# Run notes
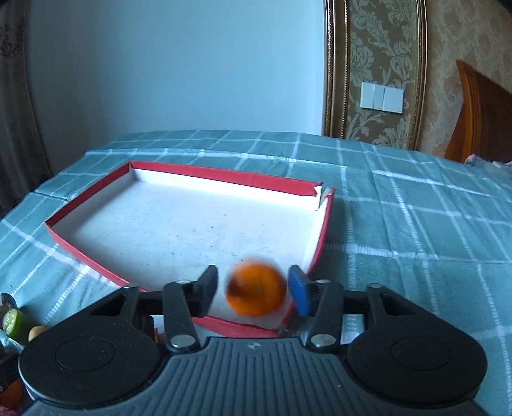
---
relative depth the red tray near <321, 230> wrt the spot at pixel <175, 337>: 6.2 in
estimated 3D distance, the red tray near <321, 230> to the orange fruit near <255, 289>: 3.7 in
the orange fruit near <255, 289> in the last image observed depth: 6.1 in
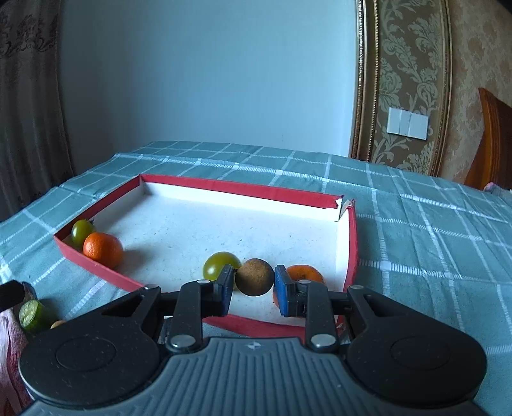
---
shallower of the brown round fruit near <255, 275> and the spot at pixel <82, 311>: The brown round fruit near <255, 275>
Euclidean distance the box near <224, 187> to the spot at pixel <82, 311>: 9.4 in
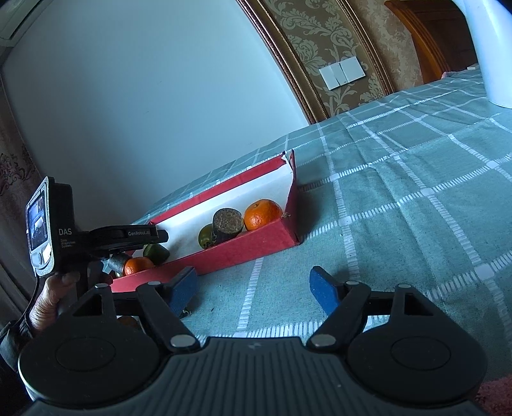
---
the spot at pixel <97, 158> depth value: 35.8 in
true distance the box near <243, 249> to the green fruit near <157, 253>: 6.8 in
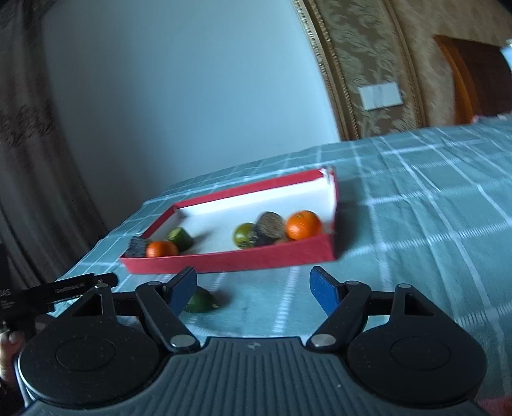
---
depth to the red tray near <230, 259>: 10.2 in
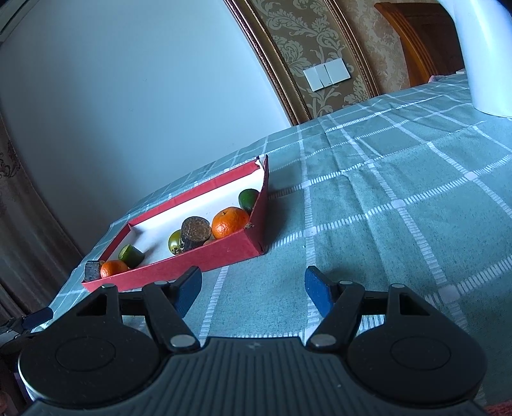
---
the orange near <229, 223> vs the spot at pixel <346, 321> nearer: The spot at pixel <346, 321>
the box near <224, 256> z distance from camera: 9.2 in
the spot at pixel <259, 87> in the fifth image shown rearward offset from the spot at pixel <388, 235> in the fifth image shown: 26.2 in
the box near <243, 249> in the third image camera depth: 9.3 in
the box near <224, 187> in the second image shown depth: 13.0 in
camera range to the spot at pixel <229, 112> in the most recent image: 34.1 in
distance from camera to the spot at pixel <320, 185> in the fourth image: 15.2 in
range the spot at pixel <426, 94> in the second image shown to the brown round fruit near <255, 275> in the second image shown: 35.1 in
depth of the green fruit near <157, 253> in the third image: 13.4 in
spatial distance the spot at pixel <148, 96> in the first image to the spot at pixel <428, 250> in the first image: 35.2 in
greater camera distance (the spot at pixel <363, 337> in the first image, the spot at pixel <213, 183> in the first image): The spot at pixel <213, 183> in the first image
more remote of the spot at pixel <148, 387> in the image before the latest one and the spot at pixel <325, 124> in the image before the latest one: The spot at pixel <325, 124> in the image before the latest one
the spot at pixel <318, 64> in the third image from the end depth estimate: 29.0 in
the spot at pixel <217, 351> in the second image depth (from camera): 2.0 in
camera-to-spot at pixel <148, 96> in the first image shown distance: 28.7 in
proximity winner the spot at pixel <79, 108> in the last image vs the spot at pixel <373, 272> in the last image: The spot at pixel <373, 272> in the last image
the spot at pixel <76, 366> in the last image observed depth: 1.5 in
